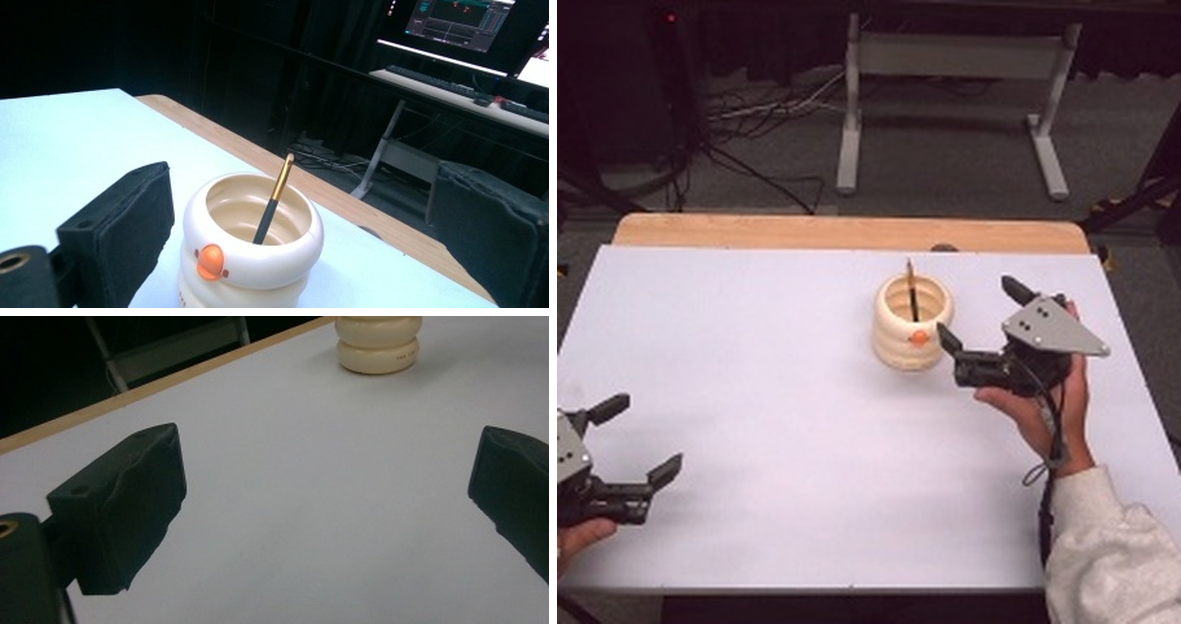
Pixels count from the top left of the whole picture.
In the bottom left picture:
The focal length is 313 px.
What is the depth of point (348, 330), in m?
0.37
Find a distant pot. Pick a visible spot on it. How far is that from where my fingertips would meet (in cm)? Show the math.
Where the fingertips would meet: pixel (332, 457), depth ~ 11.2 cm
Distant pot: pixel (378, 325), depth ~ 34.9 cm
Forward = object depth - fingertip depth = 34.9 - 11.2 = 23.7 cm
Right of the fingertips ~ 7.3 cm
Down from the fingertips ~ -14.3 cm
Total distance = sqrt(forward**2 + right**2 + down**2) = sqrt(23.7**2 + 7.3**2 + (-14.3)**2) = 28.6 cm
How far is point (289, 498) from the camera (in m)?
0.23
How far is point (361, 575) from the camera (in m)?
0.18
